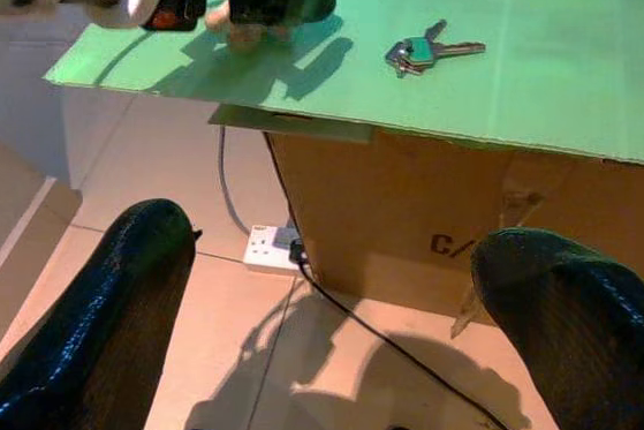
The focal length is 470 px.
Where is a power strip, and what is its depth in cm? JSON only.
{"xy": [273, 247], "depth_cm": 85.6}
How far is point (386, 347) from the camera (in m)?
0.754
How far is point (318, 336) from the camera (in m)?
0.783
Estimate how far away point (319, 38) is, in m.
0.310
